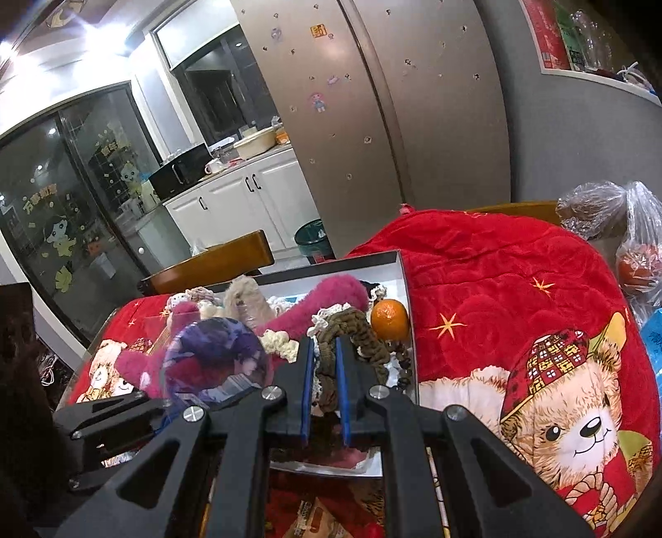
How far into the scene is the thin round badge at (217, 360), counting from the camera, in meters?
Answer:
0.107 m
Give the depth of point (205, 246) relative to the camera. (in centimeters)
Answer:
198.2 cm
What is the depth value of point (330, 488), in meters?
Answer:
0.136 m
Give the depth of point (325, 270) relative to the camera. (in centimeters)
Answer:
28.9 cm
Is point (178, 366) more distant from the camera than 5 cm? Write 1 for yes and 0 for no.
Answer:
1
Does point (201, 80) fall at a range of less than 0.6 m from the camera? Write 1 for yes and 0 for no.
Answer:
0
